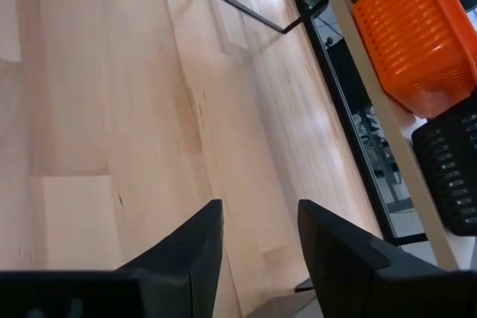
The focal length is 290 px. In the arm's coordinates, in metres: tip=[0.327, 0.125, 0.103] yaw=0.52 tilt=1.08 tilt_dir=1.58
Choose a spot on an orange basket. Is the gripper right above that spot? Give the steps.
Orange basket: pixel (428, 56)
Going straight down, the gripper lands at: (123, 258)
Gap right in the picture ≈ 0.125 m
Gap up in the picture ≈ 0.135 m
Picture right, in the arm's axes = (cos(yaw), sin(yaw)) = (cos(0.52), sin(0.52)) = (0.868, 0.497)
Picture up, in the arm's axes = (-sin(yaw), cos(yaw)) = (-0.497, 0.868)
Move = gap right · picture right + gap up · picture up = 0.125 · (0.868, 0.497) + 0.135 · (-0.497, 0.868) = (0.041, 0.179) m
Goal = tip + move = (0.327, 0.125) + (0.041, 0.179) = (0.368, 0.304) m
Distance to move = √(0.041² + 0.179²) = 0.184 m
Lined up (within 0.02 m)? 0.184 ≥ 0.02, so no
